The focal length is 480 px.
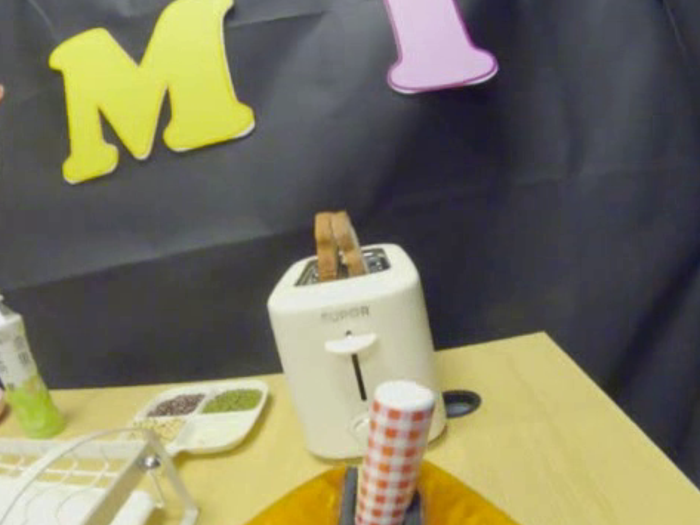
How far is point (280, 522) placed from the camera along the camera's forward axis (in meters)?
0.095

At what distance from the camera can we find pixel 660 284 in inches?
25.21

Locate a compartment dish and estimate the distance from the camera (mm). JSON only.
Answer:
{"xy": [204, 414], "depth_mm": 479}

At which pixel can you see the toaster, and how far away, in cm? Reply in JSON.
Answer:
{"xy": [350, 349], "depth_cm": 32.8}

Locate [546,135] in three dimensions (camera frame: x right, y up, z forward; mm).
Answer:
(286, 218, 638)

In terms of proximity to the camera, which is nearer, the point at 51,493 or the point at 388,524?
the point at 388,524

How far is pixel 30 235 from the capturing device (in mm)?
688

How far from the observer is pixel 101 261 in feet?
2.262

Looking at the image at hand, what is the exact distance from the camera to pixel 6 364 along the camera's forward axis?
0.451 meters

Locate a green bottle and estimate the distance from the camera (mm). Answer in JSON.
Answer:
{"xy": [14, 366], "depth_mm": 455}

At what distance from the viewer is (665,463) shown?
245 millimetres

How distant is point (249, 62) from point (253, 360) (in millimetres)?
517

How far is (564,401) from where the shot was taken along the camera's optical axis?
377mm

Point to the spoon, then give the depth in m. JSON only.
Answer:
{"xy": [389, 478], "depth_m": 0.090}

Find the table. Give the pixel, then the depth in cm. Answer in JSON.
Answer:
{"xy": [637, 507], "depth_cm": 21.4}

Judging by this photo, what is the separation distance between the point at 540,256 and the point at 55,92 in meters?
0.862

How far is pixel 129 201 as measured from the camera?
26.81 inches

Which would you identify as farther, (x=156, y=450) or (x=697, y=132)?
(x=697, y=132)

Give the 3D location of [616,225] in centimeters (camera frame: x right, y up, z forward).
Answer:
(40.0, 6.8, 63.9)

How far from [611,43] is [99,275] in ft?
3.041

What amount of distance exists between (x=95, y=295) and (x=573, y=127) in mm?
801

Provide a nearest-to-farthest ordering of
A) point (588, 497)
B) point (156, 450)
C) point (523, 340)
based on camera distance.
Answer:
1. point (588, 497)
2. point (156, 450)
3. point (523, 340)
